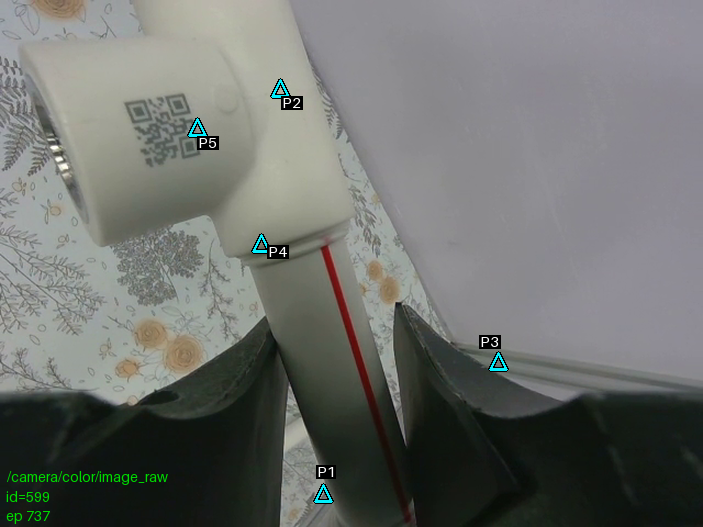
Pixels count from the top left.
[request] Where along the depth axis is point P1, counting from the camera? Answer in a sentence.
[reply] The camera sees point P1 at a depth of 0.565 m.
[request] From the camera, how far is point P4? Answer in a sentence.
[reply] The camera is separated from point P4 by 0.095 m.
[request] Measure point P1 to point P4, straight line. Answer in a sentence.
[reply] Point P1 and point P4 are 0.561 m apart.
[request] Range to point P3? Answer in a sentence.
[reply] In this image, the depth of point P3 is roughly 0.675 m.
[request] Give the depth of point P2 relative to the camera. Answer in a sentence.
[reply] The camera is separated from point P2 by 0.091 m.
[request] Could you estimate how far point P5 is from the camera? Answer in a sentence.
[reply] Point P5 sits 0.079 m from the camera.
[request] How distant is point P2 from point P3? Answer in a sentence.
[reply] The segment joining point P3 and point P2 has a length of 0.662 m.
